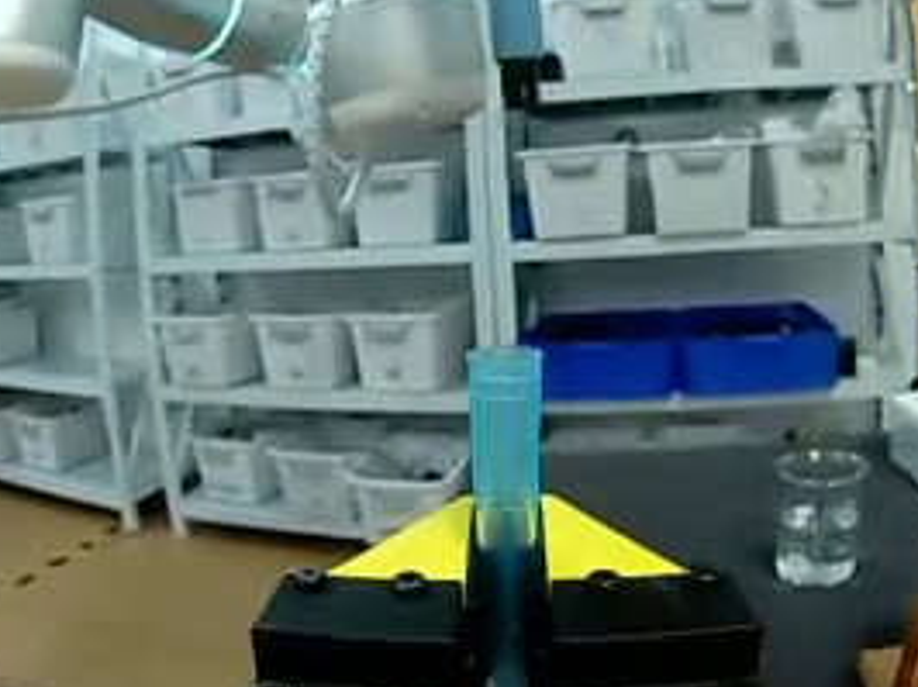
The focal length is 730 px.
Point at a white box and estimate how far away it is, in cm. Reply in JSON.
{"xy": [698, 177], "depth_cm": 177.1}
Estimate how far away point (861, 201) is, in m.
1.734
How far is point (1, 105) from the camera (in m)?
0.444
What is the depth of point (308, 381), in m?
2.122
